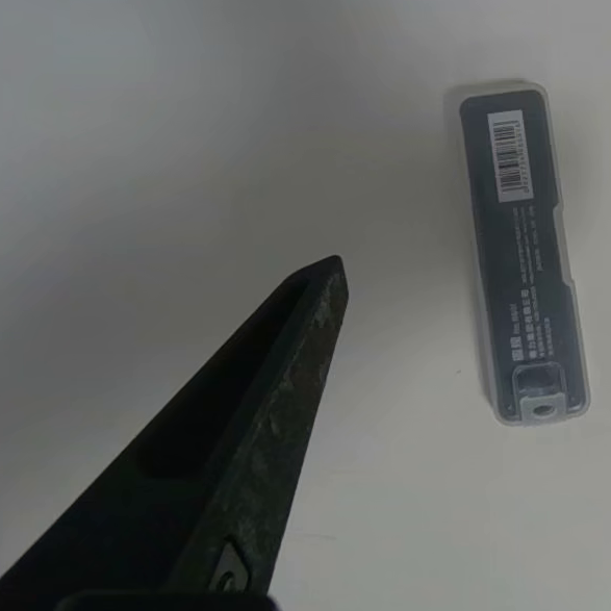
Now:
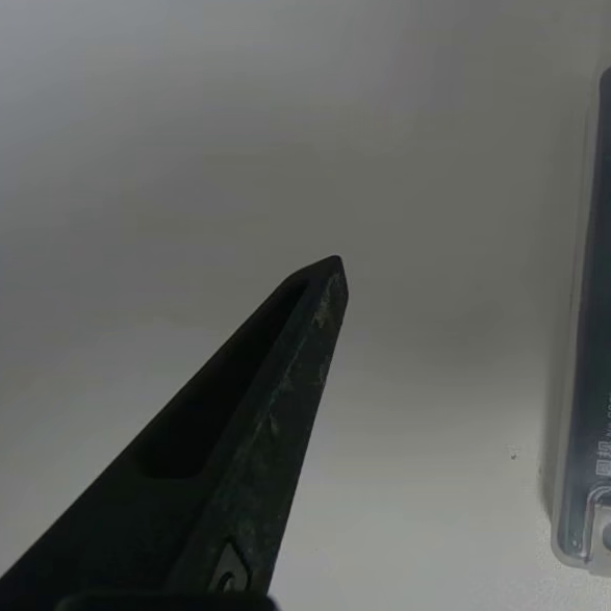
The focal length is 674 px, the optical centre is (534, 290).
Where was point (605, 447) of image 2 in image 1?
[515, 341]
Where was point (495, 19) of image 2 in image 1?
[382, 86]
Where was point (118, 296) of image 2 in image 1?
[152, 330]
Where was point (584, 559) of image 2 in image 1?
[518, 419]
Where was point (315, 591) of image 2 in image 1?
[340, 506]
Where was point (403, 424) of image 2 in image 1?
[378, 369]
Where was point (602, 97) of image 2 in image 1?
[462, 120]
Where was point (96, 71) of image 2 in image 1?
[107, 176]
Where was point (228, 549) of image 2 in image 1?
on the gripper
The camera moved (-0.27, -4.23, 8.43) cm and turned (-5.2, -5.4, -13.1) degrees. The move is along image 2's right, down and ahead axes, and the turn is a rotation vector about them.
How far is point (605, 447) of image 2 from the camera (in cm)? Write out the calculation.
Same point in image 1: (515, 341)
Lens distortion: small
With the camera's turn undone = (515, 341) rotated by (5.2, 5.4, 13.1) degrees = (574, 282)
Parallax in y = 282 - 447 = -165 px
Pixels from centre = 282 - 290 = -8 px
Depth = (focal length * move down - pixels from centre * move ahead) / parallax = (674 * (-4.23) - (-8) * 8.43) / (-165) = (-2851.02 - (-67.44)) / (-165) = -2783.58 / (-165) = 16.9 cm
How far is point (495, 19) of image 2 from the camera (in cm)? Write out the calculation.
Same point in image 1: (382, 86)
Lens distortion: small
With the camera's turn undone = (382, 86) rotated by (5.2, 5.4, 13.1) degrees = (501, -2)
Parallax in y = -2 - 19 = -21 px
Pixels from centre = -2 - 290 = -292 px
Depth = (focal length * move down - pixels from centre * move ahead) / parallax = (674 * (-4.23) - (-292) * 8.43) / (-21) = (-2851.02 - (-2461.56)) / (-21) = -389.46 / (-21) = 18.5 cm
